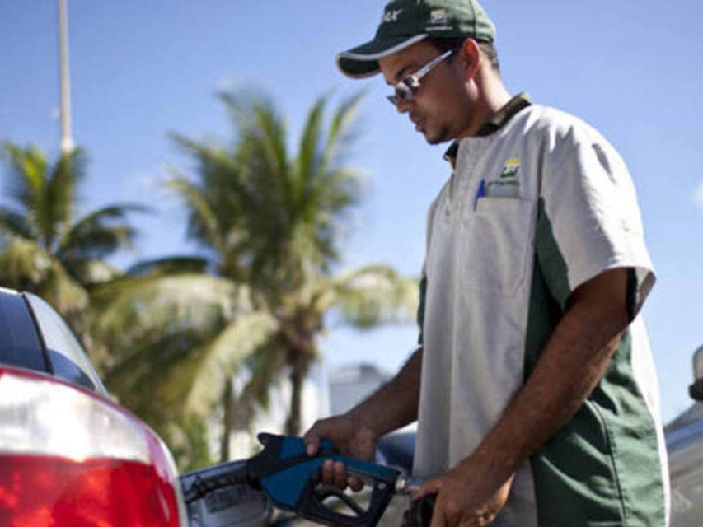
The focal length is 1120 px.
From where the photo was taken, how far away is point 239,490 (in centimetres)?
235

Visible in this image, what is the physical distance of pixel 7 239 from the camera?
20193mm

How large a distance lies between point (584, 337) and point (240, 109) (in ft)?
56.4

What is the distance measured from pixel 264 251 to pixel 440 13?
16.7 meters

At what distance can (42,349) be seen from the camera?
78.8 inches

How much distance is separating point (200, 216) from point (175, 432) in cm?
373

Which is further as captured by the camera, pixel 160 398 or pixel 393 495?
pixel 160 398

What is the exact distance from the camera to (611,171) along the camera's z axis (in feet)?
6.84

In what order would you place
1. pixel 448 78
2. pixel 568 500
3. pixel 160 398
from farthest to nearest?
pixel 160 398, pixel 448 78, pixel 568 500

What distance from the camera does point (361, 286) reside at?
19.1 metres

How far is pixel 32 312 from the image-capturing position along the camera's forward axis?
2250 mm

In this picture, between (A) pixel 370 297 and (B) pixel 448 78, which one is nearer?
(B) pixel 448 78

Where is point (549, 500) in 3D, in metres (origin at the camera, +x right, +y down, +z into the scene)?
(0.36, 0.43, 2.02)

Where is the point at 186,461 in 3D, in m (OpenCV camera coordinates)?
(-2.88, 3.46, 19.68)

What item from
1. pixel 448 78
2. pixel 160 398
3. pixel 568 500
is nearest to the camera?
pixel 568 500

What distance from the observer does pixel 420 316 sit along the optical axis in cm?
256

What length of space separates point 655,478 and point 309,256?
1687 cm

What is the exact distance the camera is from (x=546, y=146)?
6.94 feet

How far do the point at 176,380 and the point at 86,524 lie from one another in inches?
650

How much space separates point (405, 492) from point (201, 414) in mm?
15773

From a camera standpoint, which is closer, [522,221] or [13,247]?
[522,221]

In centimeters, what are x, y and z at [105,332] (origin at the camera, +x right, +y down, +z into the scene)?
(-412, 115, 1882)

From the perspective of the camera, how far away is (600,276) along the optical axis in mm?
1996
